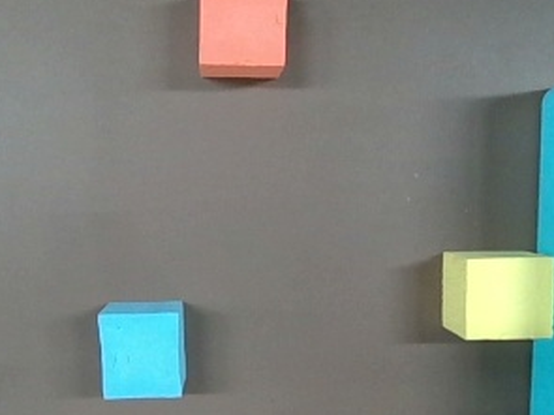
Would a ruler show the blue block seen at <139, 333> as wider than 40 millimetres? (Y/N)
=> Y
Report the depth value at the blue block seen at <139, 333>. Roughly is fine.
=> About 524 millimetres
